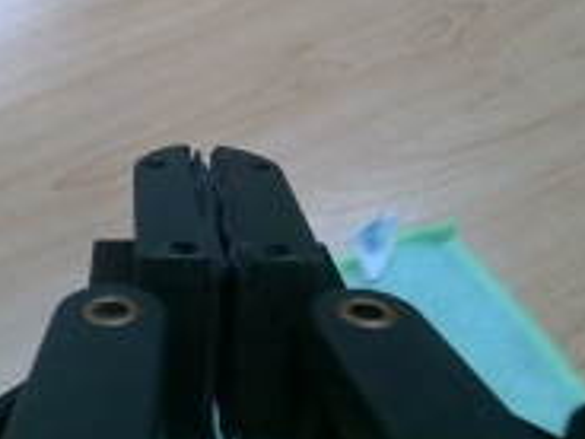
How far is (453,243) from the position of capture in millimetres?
298

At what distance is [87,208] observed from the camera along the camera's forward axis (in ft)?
0.854

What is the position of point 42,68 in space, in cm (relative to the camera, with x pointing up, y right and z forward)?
(6.7, -11.0, 29.1)

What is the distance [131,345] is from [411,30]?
323 mm

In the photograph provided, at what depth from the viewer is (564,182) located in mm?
334

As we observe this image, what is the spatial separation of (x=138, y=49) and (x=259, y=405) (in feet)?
0.831

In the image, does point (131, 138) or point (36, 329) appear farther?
point (131, 138)

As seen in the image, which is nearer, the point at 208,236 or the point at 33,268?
the point at 208,236

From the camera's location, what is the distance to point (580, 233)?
32.1 cm

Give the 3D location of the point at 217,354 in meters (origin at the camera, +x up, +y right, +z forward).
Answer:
(-0.018, -0.010, 0.091)

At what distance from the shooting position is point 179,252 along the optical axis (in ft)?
0.296

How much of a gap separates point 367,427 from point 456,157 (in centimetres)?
27.1

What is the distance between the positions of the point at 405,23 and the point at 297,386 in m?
0.307

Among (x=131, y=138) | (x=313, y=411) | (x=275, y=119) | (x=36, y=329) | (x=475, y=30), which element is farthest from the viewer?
(x=475, y=30)

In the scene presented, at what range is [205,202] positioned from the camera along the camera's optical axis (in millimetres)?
107

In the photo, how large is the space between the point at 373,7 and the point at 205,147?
13.4 centimetres

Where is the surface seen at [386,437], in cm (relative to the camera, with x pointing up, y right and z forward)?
(-1.9, 0.8, 6.3)

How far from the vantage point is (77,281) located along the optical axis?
0.243m

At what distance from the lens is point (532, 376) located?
0.276 meters

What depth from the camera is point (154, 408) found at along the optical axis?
0.062 m

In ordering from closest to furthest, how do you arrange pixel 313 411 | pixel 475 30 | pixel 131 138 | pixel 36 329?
pixel 313 411
pixel 36 329
pixel 131 138
pixel 475 30

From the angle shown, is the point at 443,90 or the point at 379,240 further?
the point at 443,90

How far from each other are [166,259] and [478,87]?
0.295m
